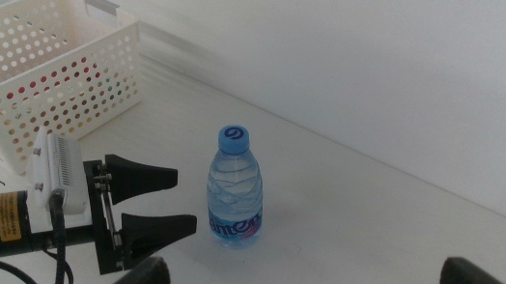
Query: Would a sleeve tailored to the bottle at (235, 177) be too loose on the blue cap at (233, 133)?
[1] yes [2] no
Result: 1
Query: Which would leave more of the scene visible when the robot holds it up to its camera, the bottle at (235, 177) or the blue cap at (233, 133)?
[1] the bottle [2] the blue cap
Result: 2
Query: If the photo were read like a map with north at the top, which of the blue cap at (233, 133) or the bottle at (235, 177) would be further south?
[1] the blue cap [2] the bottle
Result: 2
